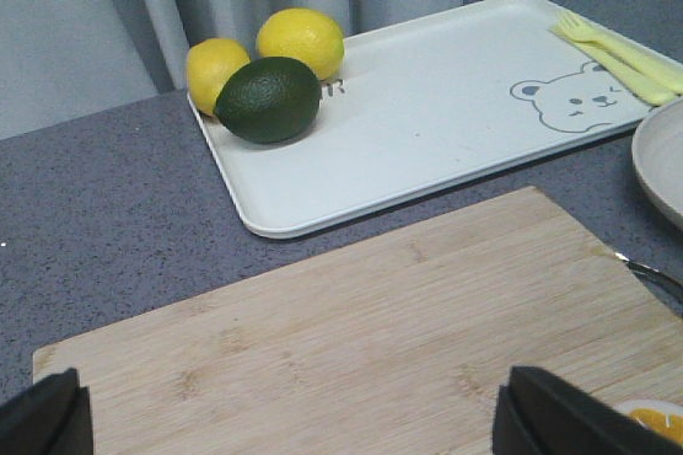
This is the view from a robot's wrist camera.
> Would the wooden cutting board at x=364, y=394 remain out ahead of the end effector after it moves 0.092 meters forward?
yep
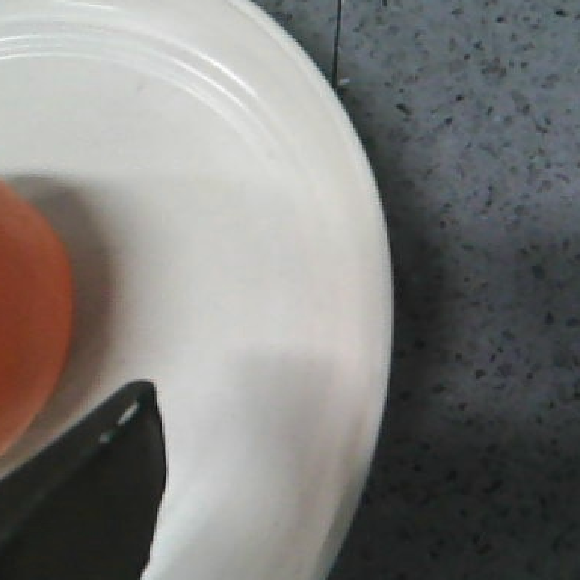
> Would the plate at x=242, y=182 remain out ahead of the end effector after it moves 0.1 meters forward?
nope
